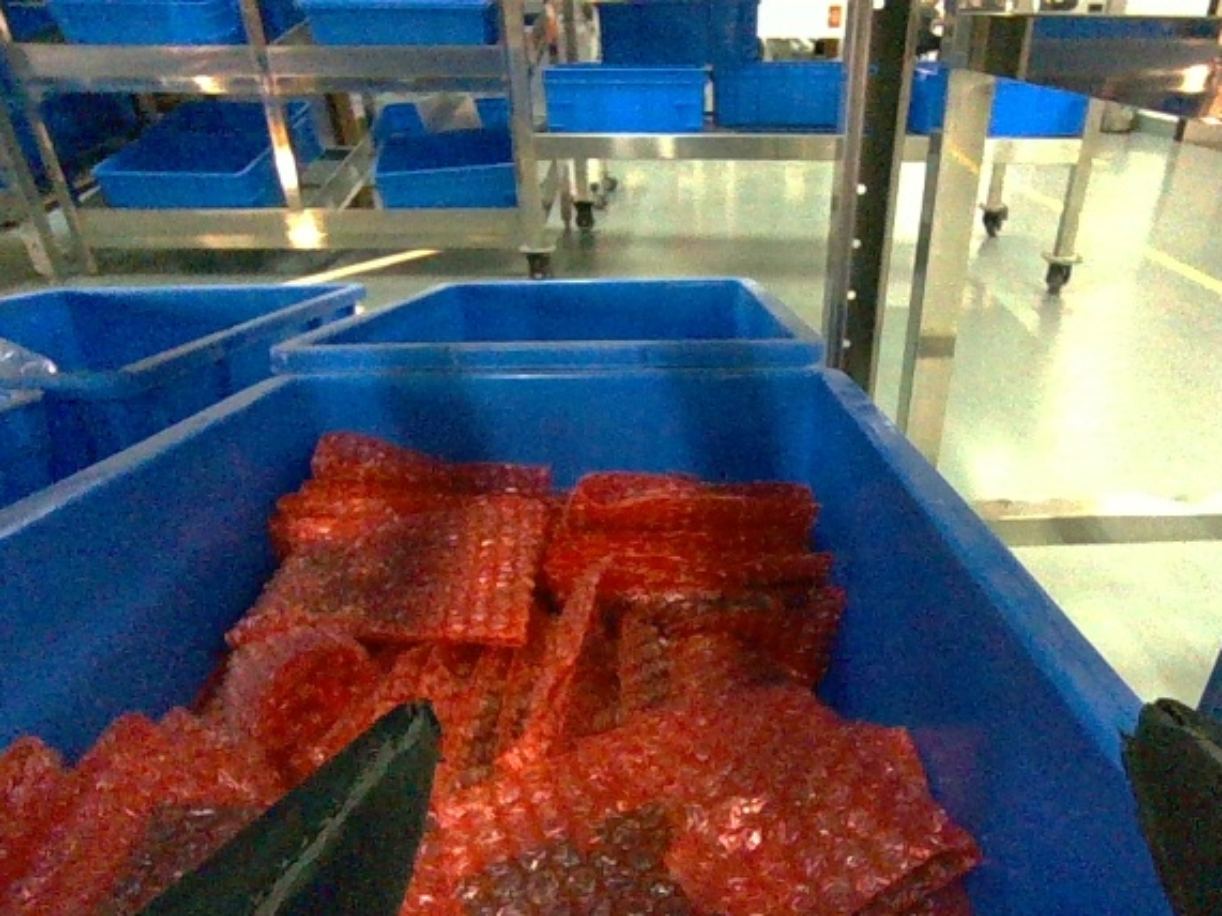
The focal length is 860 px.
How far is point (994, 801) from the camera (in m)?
0.247
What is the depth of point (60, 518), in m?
0.314
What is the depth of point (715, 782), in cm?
26.6
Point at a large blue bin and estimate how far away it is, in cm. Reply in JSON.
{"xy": [715, 322], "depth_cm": 98.1}
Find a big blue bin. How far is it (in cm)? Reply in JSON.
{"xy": [135, 561], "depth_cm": 35.3}
